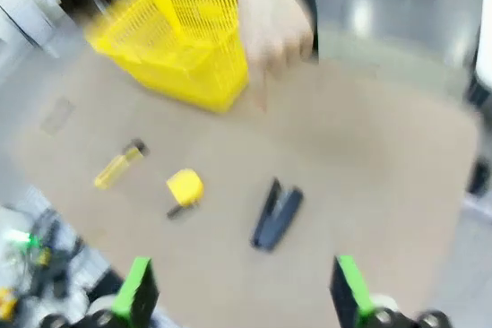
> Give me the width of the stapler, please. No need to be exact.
49 mm.
